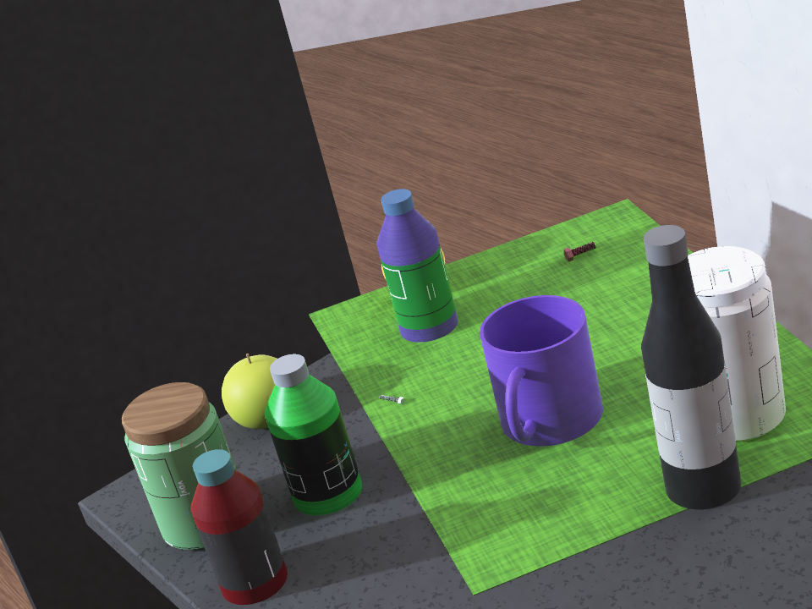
- the bottle at pixel (687, 381) camera range: 1.10 m
- camera depth of the mug at pixel (545, 378): 1.24 m
- farther from lens, the spot at (390, 279) or the jar at pixel (170, 452): the spot at (390, 279)
- point-to-point distance the jar at pixel (170, 452)–the mug at pixel (545, 378): 0.32 m
- the spot at (183, 444) depth estimate: 1.20 m
- the spot at (237, 411) observed depth: 1.37 m
